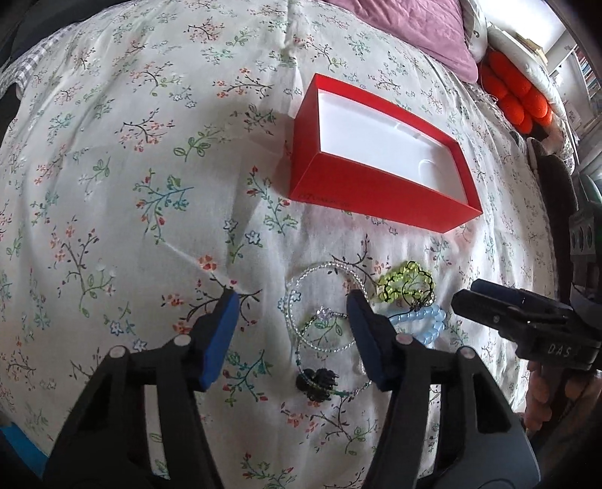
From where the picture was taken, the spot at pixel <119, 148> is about 0.140 m away.
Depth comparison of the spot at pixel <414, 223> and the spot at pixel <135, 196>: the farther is the spot at pixel <414, 223>.
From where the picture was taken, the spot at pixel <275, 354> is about 0.132 m away.
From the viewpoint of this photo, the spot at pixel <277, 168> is 0.171 m away.
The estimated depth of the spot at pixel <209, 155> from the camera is 0.157 m.
